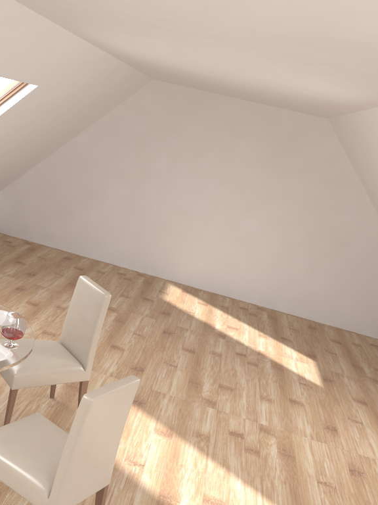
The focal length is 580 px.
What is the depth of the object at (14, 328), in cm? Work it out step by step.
Endpoints: (12, 312), (12, 348)
True size ≈ 20.4 cm
Size in the image = 348 - 312 = 36 px
Distance = focal length * true size / size in the image = 580 * 20.4 / 36 = 328.7 cm
